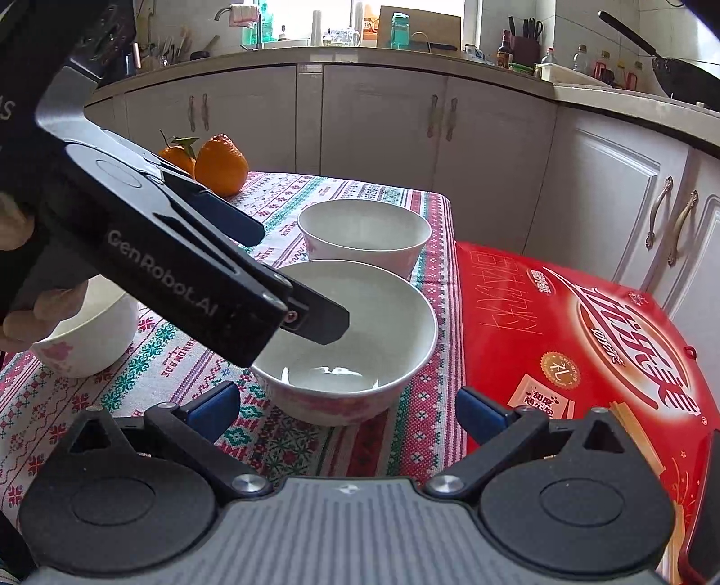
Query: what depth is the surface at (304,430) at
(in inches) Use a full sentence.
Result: Along the camera's viewing axis, the surface at (304,430) is 6.8 inches out.
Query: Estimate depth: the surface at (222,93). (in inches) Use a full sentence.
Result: From the look of it, the surface at (222,93) is 36.1 inches from the camera.
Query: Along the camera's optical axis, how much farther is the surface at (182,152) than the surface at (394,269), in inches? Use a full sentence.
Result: The depth of the surface at (182,152) exceeds that of the surface at (394,269) by 7.5 inches.
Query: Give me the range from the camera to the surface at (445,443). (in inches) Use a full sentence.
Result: In camera coordinates, the surface at (445,443) has a depth of 6.6 inches.
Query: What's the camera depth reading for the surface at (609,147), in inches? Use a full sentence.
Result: The distance between the lens and the surface at (609,147) is 20.7 inches.
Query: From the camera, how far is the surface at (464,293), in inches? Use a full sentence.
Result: The surface at (464,293) has a depth from the camera of 12.1 inches.
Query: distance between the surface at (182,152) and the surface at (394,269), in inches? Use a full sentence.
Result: The surface at (182,152) and the surface at (394,269) sit about 16.1 inches from each other.
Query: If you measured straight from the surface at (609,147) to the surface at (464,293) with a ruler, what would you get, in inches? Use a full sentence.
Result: The straight-line distance between the surface at (609,147) and the surface at (464,293) is 25.4 inches.
